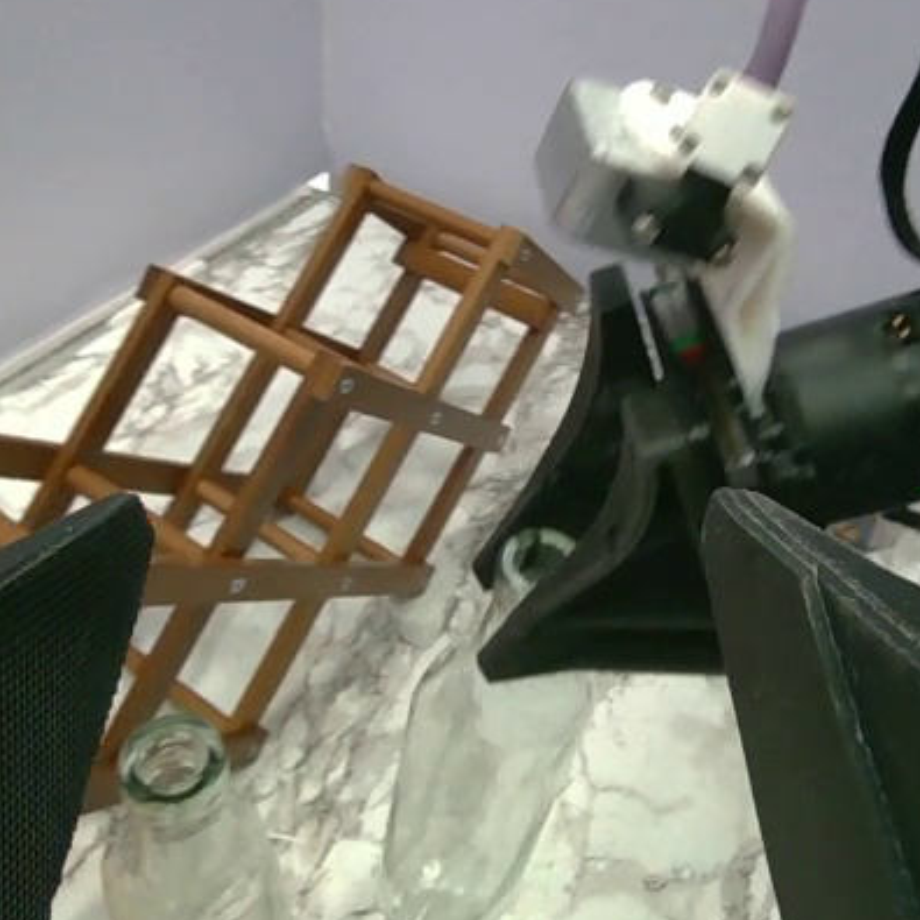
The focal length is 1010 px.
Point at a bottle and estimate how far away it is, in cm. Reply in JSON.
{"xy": [185, 858], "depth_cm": 28.5}
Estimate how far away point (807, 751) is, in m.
0.11
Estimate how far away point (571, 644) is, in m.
0.30
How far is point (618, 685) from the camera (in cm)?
61.8
